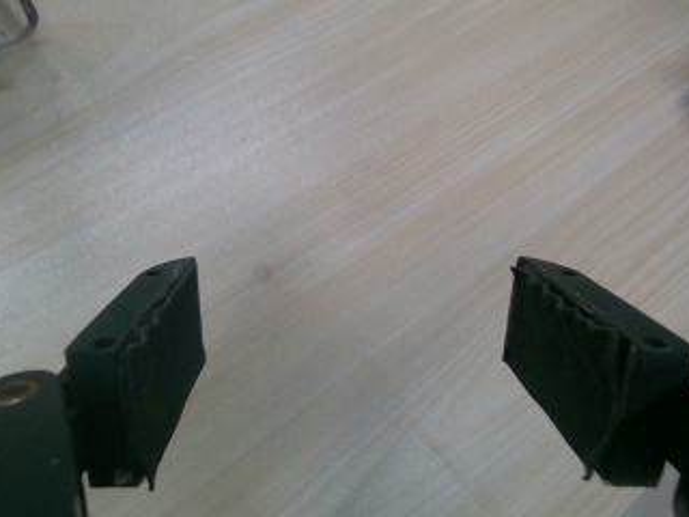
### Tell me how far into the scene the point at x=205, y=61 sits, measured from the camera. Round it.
15 cm

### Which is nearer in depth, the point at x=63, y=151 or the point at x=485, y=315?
the point at x=63, y=151

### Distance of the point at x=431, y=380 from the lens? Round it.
16 cm

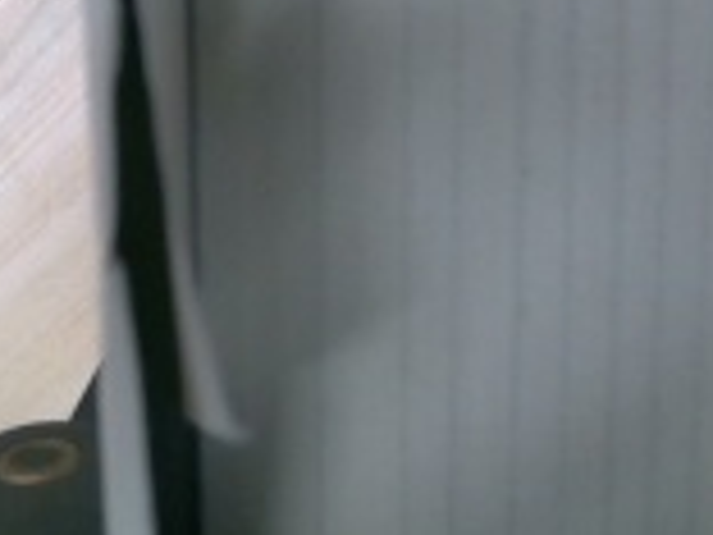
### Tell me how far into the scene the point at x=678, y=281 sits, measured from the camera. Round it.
6 cm

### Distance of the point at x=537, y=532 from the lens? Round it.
6 cm

